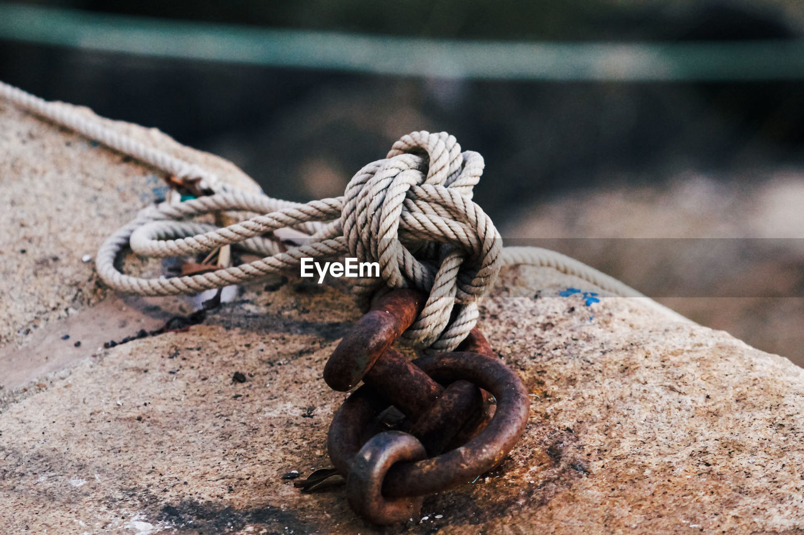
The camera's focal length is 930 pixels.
nearer of the rusty metal ring at (453, 458) and the rope knot at (424, 232) = the rusty metal ring
the rope knot at (424, 232) length estimate = 14.7 centimeters
object width the rope knot at (424, 232) = 9.7 centimeters
true length of the rusty metal ring at (453, 458) = 12.0 centimeters
object width the rusty chain at (430, 406) = 12.1 centimeters
